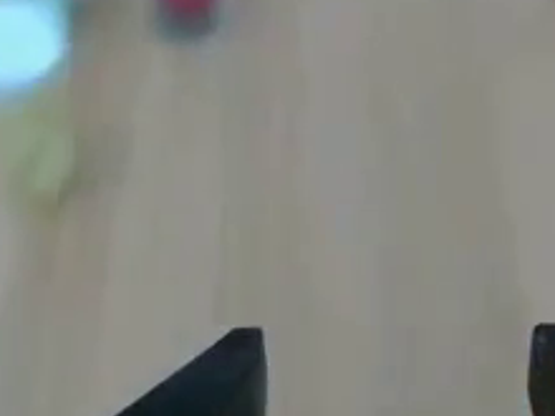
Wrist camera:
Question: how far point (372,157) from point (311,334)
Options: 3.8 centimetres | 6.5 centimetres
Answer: 6.5 centimetres

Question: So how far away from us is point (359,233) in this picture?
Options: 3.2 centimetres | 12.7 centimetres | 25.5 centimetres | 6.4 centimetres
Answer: 25.5 centimetres

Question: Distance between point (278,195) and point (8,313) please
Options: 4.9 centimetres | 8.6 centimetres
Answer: 8.6 centimetres

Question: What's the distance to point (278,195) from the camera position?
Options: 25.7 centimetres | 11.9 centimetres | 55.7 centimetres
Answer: 25.7 centimetres

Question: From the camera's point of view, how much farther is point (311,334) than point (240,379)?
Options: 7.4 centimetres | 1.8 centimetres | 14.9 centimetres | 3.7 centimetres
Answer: 14.9 centimetres

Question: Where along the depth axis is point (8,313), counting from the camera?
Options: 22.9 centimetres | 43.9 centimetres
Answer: 22.9 centimetres

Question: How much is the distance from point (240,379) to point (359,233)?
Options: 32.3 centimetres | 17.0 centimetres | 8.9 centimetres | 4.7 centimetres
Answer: 17.0 centimetres

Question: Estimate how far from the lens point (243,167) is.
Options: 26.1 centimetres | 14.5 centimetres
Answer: 26.1 centimetres

